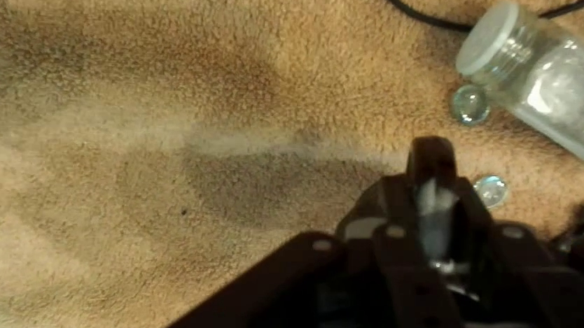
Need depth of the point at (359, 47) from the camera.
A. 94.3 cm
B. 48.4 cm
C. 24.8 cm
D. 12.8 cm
C

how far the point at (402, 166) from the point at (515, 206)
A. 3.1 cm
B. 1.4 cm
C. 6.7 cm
C

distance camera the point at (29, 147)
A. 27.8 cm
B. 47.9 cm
A

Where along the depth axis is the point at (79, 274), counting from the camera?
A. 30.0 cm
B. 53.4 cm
A

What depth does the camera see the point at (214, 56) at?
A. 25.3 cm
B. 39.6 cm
A

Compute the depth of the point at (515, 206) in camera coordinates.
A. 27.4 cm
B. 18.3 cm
A

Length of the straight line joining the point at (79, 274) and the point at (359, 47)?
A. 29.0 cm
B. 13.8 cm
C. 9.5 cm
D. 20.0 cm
D

